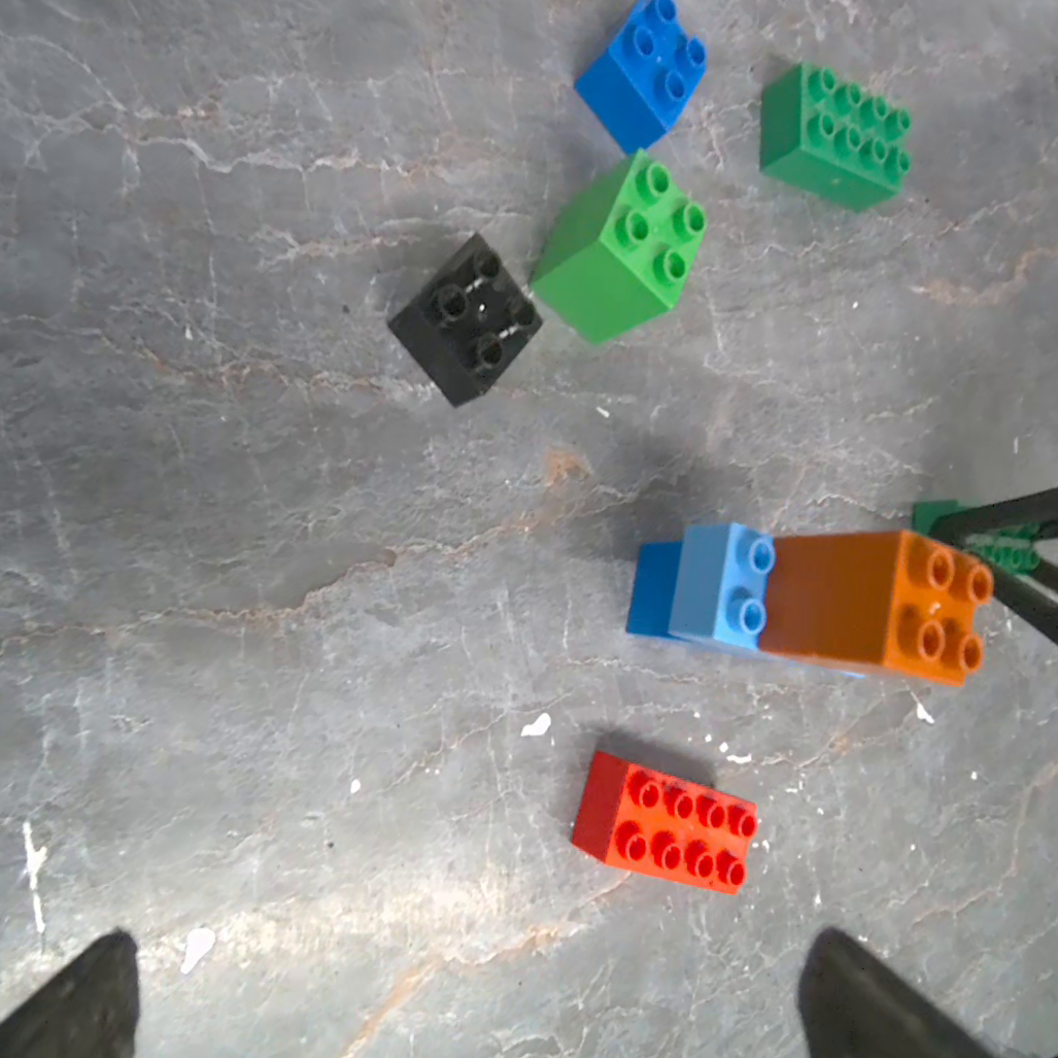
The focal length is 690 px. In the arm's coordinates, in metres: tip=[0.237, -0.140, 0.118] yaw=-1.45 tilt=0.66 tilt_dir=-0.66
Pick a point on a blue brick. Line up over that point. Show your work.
Blue brick: at (639, 84)
Spot straight below the gripper: (271, 759)
Error right in the image ≈ 0.114 m
Error up in the image ≈ 0.197 m
Image right, in the arm's axes = (cos(yaw), sin(yaw)) = (cos(-1.45), sin(-1.45)) = (0.121, -0.993)
Image up, in the arm's axes = (-sin(yaw), cos(yaw)) = (0.993, 0.121)
Move = error right × image right + error up × image up = 0.114 × (0.121, -0.993) + 0.197 × (0.993, 0.121) = (0.209, -0.089) m
New position = tip + move = (0.237, -0.140) + (0.209, -0.089) = (0.446, -0.229) m
Length of the move = √(0.209² + (-0.089)²) = 0.227 m
Lined up before moving (within 0.02 m)? 0.227 ≥ 0.02, so no
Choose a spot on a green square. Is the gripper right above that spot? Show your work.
Green square: at (611, 273)
Spot straight below the gripper: (271, 759)
Error right in the image ≈ 0.093 m
Error up in the image ≈ 0.132 m
Image right, in the arm's axes = (cos(yaw), sin(yaw)) = (cos(-1.45), sin(-1.45)) = (0.121, -0.993)
Image up, in the arm's axes = (-sin(yaw), cos(yaw)) = (0.993, 0.121)
Move = error right × image right + error up × image up = 0.093 × (0.121, -0.993) + 0.132 × (0.993, 0.121) = (0.142, -0.076) m
New position = tip + move = (0.237, -0.140) + (0.142, -0.076) = (0.379, -0.216) m
Length of the move = √(0.142² + (-0.076)²) = 0.161 m
Lined up (within 0.02 m)? 0.161 ≥ 0.02, so no
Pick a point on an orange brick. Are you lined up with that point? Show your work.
Orange brick: at (873, 600)
Spot straight below the gripper: (271, 759)
Error right in the image ≈ 0.124 m
Error up in the image ≈ 0.042 m
Image right, in the arm's axes = (cos(yaw), sin(yaw)) = (cos(-1.45), sin(-1.45)) = (0.121, -0.993)
Image up, in the arm's axes = (-sin(yaw), cos(yaw)) = (0.993, 0.121)
Move = error right × image right + error up × image up = 0.124 × (0.121, -0.993) + 0.042 × (0.993, 0.121) = (0.057, -0.118) m
New position = tip + move = (0.237, -0.140) + (0.057, -0.118) = (0.294, -0.258) m
Length of the move = √(0.057² + (-0.118)²) = 0.131 m
Lined up (within 0.02 m)? 0.131 ≥ 0.02, so no
